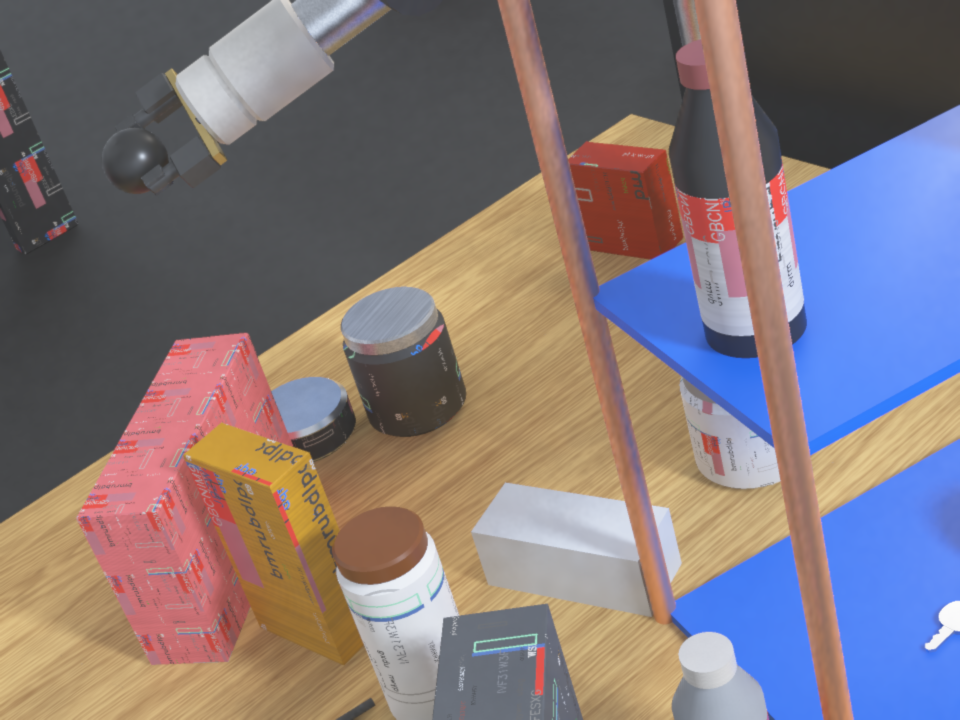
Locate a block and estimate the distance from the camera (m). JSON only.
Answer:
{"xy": [568, 547], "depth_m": 1.085}

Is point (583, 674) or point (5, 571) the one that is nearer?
point (583, 674)

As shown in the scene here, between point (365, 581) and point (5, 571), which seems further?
point (5, 571)

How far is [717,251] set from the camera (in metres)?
0.808

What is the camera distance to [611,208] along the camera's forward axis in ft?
4.742

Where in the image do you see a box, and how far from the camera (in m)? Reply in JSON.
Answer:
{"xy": [626, 199], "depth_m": 1.428}

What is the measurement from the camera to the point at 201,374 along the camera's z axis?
1201 millimetres

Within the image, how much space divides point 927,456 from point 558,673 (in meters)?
0.392

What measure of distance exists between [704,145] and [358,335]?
0.550 m

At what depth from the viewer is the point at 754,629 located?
104.2 cm

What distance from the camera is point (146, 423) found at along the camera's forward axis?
1164 mm

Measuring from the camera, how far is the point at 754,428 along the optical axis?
2.633ft

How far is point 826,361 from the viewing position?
82.5 centimetres

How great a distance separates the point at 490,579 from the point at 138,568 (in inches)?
9.84

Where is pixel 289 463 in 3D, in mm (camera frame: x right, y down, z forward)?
(-125, 68, 1043)

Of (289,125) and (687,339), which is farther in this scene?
(289,125)

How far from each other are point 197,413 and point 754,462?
0.407 m

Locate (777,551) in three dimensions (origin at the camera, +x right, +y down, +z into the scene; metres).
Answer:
(0.206, 0.132, 1.095)

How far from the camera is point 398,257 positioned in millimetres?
2849
